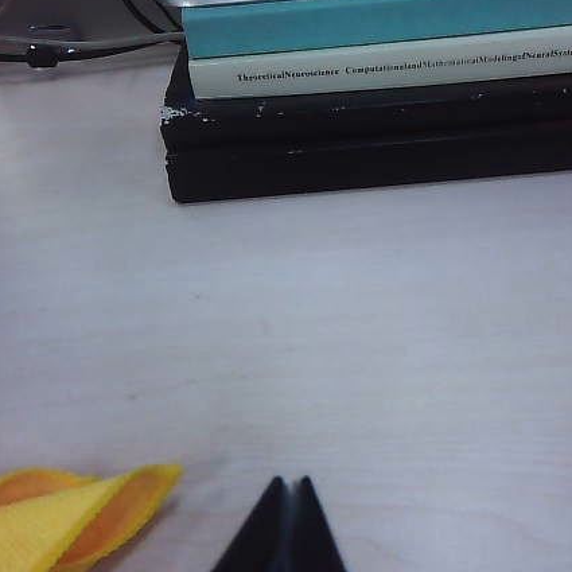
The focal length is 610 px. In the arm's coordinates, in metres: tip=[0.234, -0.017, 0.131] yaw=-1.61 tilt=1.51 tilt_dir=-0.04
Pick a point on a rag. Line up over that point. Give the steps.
Rag: at (37, 518)
Where the gripper would land: below the image
Offset right in the image: about -0.095 m
Offset up in the image: about 0.050 m
Image right, in the arm's axes = (cos(yaw), sin(yaw)) = (cos(-1.61), sin(-1.61)) = (-0.039, -0.999)
Image up, in the arm's axes = (-sin(yaw), cos(yaw)) = (0.999, -0.039)
Move = offset right * image right + offset up * image up = -0.095 * (-0.039, -0.999) + 0.050 * (0.999, -0.039) = (0.054, 0.093) m
Goal = tip + move = (0.234, -0.017) + (0.054, 0.093) = (0.288, 0.076) m
Length of the move = sqrt(0.054^2 + 0.093^2) = 0.108 m
Lined up before moving (within 0.02 m)? 0.108 >= 0.02, so no
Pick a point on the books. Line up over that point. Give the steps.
Books: at (407, 80)
Where the gripper would land: below the image
Offset right in the image: about 0.036 m
Offset up in the image: about 0.299 m
Image right, in the arm's axes = (cos(yaw), sin(yaw)) = (cos(-1.61), sin(-1.61)) = (-0.039, -0.999)
Image up, in the arm's axes = (-sin(yaw), cos(yaw)) = (0.999, -0.039)
Move = offset right * image right + offset up * image up = 0.036 * (-0.039, -0.999) + 0.299 * (0.999, -0.039) = (0.297, -0.048) m
Goal = tip + move = (0.234, -0.017) + (0.297, -0.048) = (0.531, -0.065) m
Length of the move = sqrt(0.297^2 + (-0.048)^2) = 0.301 m
Lined up before moving (within 0.02 m)? 0.301 >= 0.02, so no
